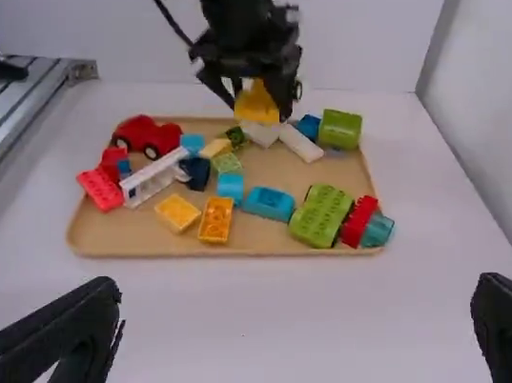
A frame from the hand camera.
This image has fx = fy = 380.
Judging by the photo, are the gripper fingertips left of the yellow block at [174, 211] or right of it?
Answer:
right
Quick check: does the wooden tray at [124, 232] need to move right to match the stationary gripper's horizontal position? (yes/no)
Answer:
yes
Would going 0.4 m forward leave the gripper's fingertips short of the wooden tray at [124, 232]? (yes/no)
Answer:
no
